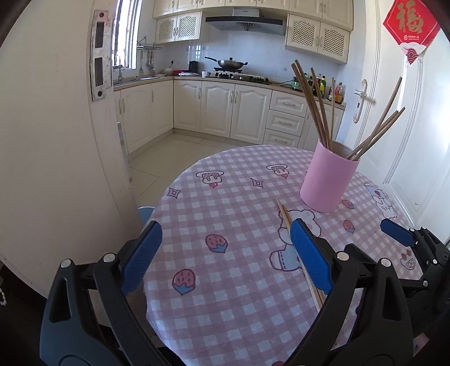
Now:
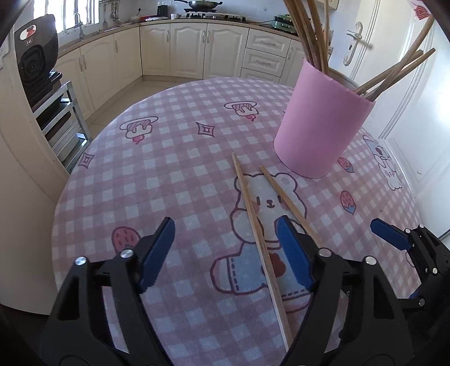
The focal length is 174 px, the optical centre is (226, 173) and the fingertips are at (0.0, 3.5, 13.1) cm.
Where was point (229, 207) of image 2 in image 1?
[277, 226]
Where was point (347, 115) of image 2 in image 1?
[342, 172]
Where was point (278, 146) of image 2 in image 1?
[303, 193]
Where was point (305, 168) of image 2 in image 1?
[319, 206]
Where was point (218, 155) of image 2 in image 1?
[267, 198]
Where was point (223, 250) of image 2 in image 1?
[275, 247]
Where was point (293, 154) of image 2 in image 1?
[312, 198]
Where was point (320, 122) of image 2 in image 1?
[327, 177]
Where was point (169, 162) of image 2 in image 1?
[238, 201]
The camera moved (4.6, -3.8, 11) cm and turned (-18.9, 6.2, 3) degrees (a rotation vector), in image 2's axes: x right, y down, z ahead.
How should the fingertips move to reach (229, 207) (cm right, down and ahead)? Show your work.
Match in image 1: (277, 226)
Lens distortion: too large to triangulate
Depth by eye ≈ 14.7 cm
Right of the camera = (x - centre x) × depth / focal length = (229 - 226) × 14.7 / 174 = 0.3 cm
Down from the camera = (y - centre y) × depth / focal length = (207 - 173) × 14.7 / 174 = 2.9 cm
From the fingertips = (right, down, depth) - fingertips = (0.3, 2.9, 14.7) - (0.0, 3.5, 13.1) = (0.3, -0.6, 1.6) cm
If I closed now, would that point be between the fingertips? no
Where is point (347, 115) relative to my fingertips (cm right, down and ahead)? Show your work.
Match in image 1: (342, 172)
Lens distortion: too large to triangulate
Depth by eye ≈ 11.2 cm
Right of the camera ≈ 10.0 cm
Down from the camera ≈ -4.8 cm
From the fingertips = (right, down, depth) - fingertips = (10.0, -4.8, 11.2) - (0.0, 3.5, 13.1) = (10.0, -8.3, -1.9) cm
If I closed now, would that point be between the fingertips? no
